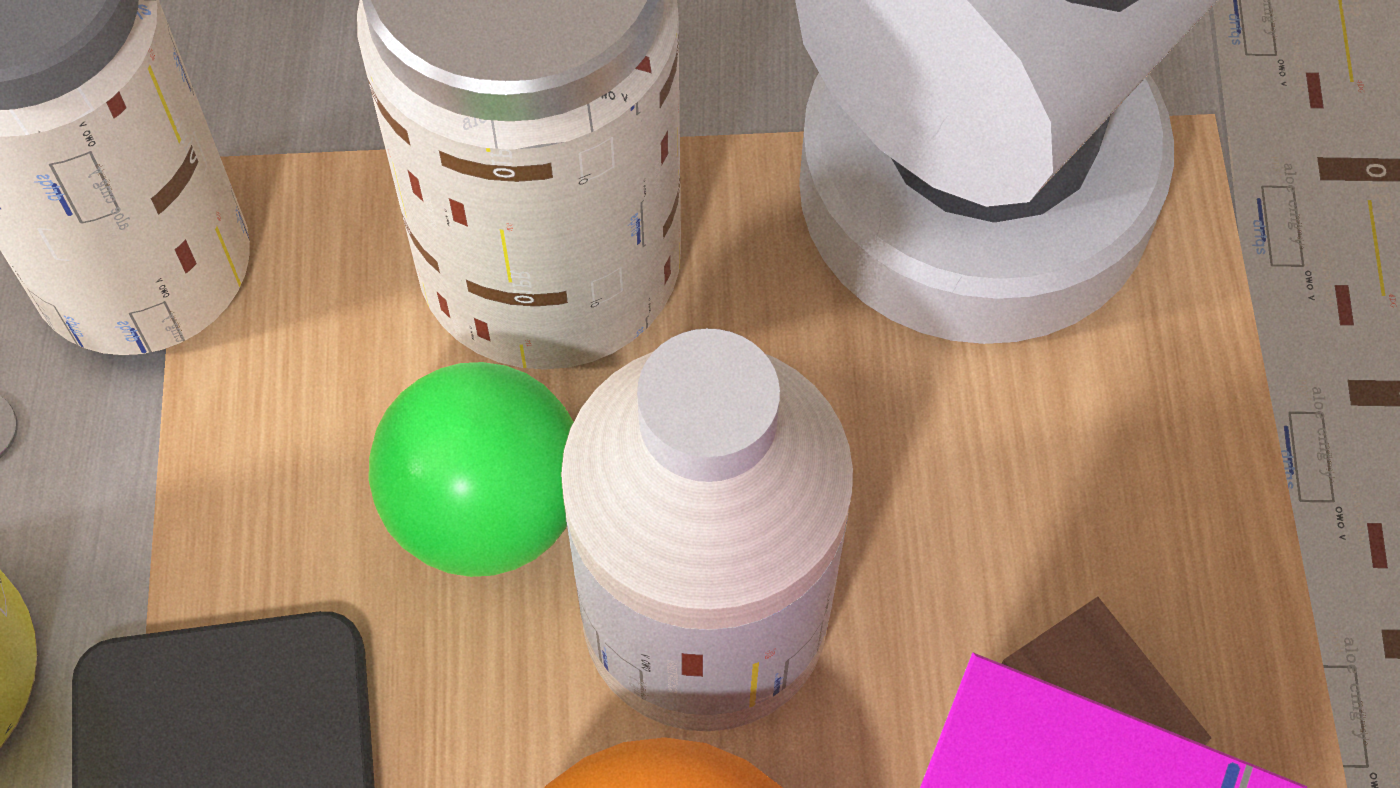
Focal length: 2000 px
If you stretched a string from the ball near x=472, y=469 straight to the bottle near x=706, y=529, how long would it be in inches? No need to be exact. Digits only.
4

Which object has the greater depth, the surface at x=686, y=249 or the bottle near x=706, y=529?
surface at x=686, y=249

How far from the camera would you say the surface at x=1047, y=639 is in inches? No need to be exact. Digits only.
20

